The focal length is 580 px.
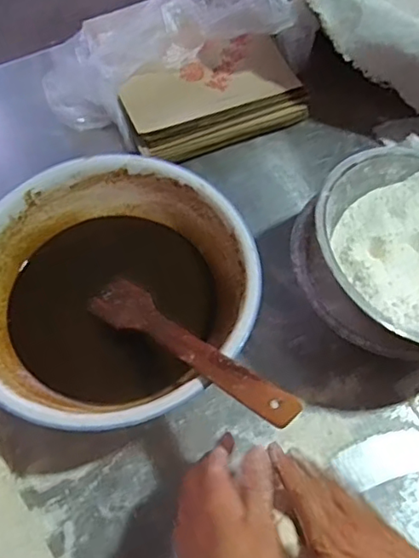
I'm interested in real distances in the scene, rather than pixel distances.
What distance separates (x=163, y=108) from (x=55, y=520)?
42.0 cm

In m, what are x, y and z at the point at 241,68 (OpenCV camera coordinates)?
(0.036, -0.241, 0.669)

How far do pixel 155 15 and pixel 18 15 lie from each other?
189.3 centimetres

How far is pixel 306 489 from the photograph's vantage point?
42.7cm

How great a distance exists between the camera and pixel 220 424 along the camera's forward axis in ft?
1.69

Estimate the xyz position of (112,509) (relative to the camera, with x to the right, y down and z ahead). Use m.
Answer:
(-0.080, 0.191, 0.483)

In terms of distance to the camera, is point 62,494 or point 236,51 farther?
point 236,51

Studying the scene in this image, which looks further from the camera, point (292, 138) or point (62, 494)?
point (292, 138)

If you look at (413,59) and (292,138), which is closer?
(413,59)

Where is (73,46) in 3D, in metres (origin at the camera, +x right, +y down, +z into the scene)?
(-0.159, -0.272, 0.678)

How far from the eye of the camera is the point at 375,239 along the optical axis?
51.5 cm

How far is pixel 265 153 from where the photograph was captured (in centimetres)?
67.5

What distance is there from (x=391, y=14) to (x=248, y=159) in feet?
0.68

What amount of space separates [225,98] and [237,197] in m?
0.12

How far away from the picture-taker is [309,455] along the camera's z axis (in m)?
0.49

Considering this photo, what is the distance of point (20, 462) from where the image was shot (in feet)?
1.63

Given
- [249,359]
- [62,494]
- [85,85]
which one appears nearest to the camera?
[62,494]

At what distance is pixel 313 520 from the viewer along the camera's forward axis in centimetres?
41.0

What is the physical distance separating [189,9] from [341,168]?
28.9 centimetres

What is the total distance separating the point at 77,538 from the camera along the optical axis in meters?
0.47

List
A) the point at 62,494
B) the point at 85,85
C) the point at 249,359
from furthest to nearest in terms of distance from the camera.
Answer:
the point at 85,85 → the point at 249,359 → the point at 62,494

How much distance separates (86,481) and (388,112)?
50.1cm

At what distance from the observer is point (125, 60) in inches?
25.04
